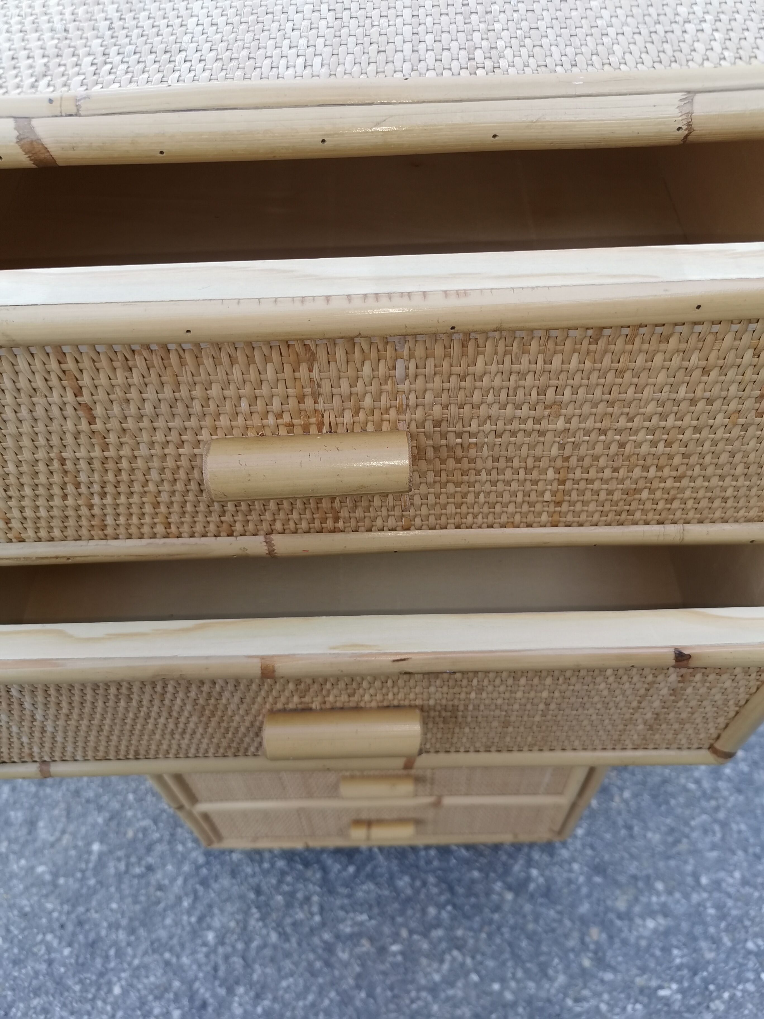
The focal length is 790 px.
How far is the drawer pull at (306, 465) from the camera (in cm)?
35.0
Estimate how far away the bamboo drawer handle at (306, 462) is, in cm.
35.0
